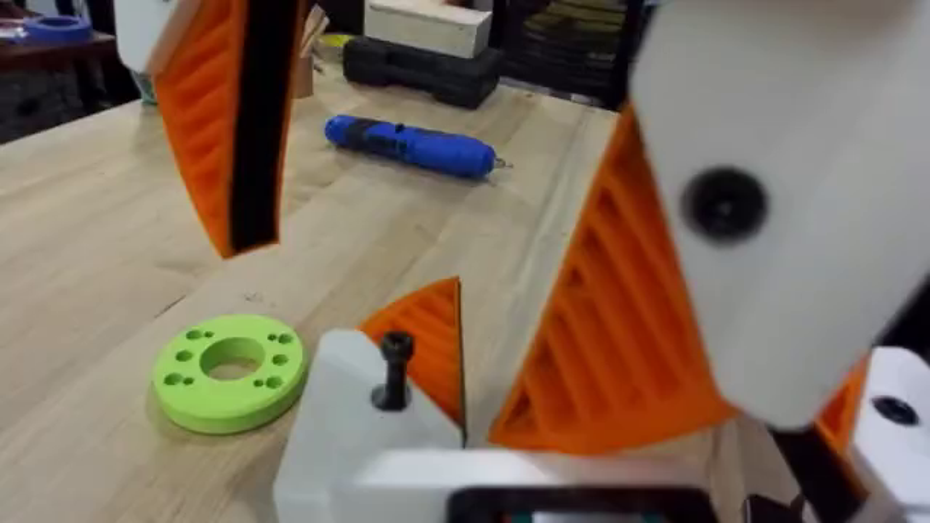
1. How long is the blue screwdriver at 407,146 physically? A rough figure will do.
22 cm
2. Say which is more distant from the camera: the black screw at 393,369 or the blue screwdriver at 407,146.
the blue screwdriver
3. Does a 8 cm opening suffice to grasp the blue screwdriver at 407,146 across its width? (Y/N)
Y
